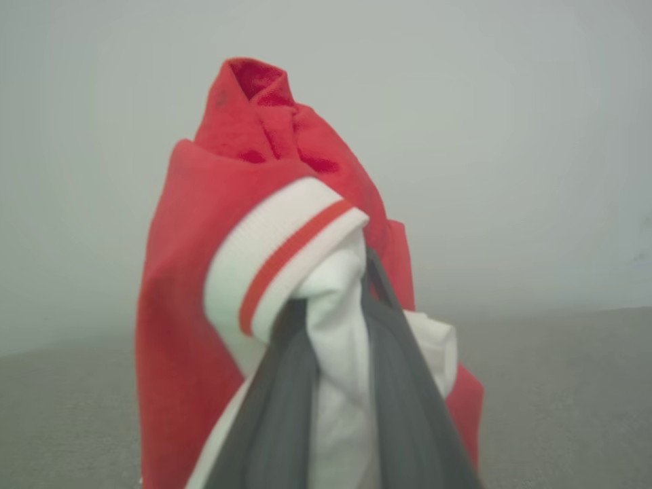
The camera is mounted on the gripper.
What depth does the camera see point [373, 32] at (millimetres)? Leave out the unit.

415

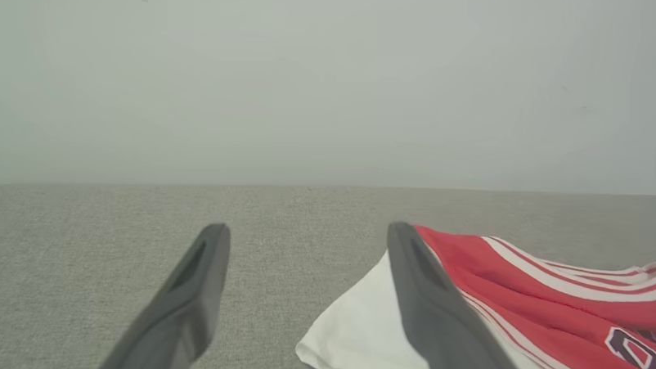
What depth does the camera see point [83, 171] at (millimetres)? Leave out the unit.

548

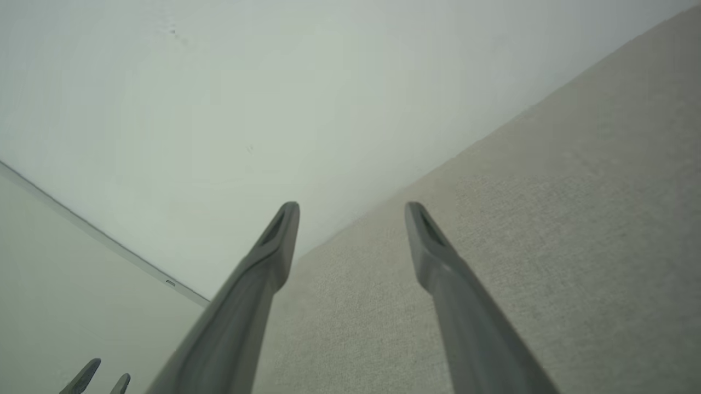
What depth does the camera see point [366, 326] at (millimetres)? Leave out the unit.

290

